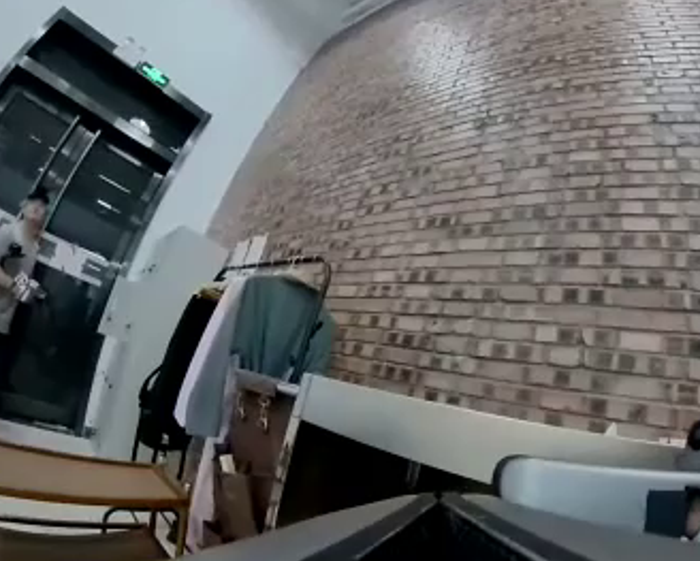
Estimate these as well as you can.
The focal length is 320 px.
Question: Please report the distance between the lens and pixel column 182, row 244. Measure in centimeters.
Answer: I'd say 234.8 cm.

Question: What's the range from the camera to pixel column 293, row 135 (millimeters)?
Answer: 2850 mm.

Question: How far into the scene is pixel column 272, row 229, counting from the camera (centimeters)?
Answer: Looks like 221.4 cm.

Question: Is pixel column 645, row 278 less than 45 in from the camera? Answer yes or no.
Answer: Yes

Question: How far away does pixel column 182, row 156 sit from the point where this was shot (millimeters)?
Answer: The depth is 3157 mm.

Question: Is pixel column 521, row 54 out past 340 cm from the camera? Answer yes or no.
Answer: No

